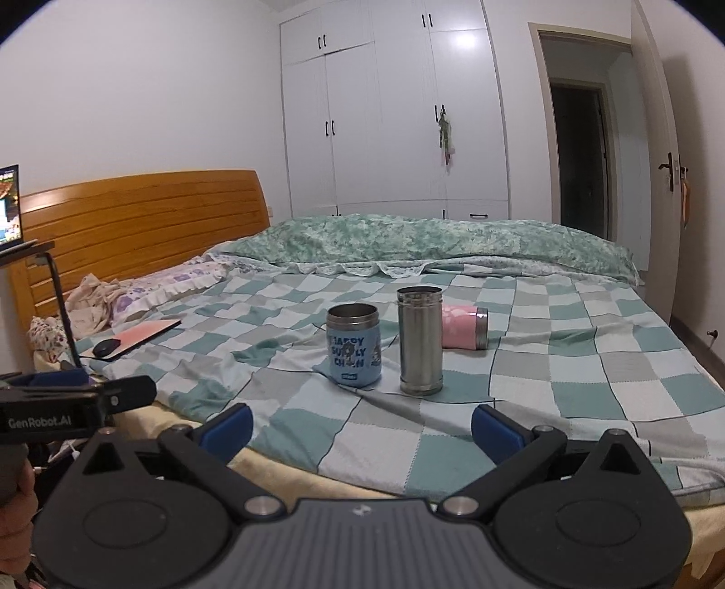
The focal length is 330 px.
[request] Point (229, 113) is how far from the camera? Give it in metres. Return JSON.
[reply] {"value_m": 1.84}
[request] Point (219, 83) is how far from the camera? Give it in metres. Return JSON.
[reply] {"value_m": 1.69}
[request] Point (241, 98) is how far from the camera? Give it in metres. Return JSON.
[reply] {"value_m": 1.90}
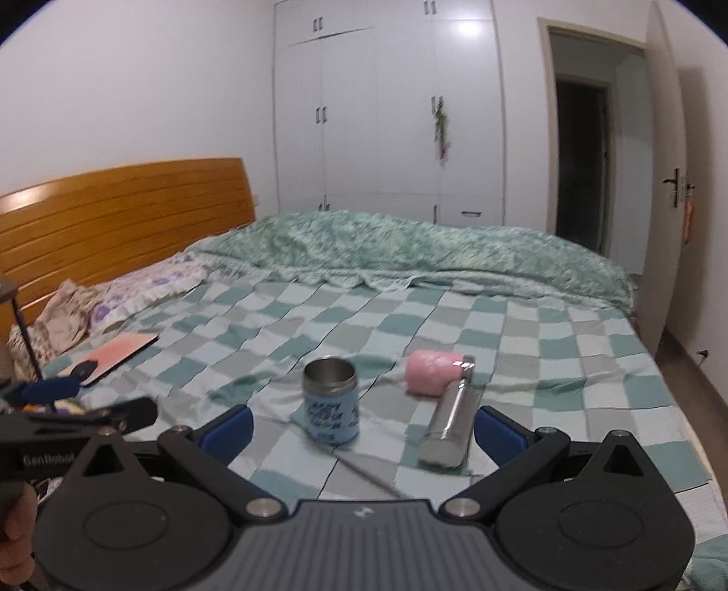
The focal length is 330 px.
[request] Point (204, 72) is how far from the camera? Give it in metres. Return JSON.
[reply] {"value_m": 1.49}
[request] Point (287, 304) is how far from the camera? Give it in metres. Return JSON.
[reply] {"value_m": 1.02}
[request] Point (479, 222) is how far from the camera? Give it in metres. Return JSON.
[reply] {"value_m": 2.02}
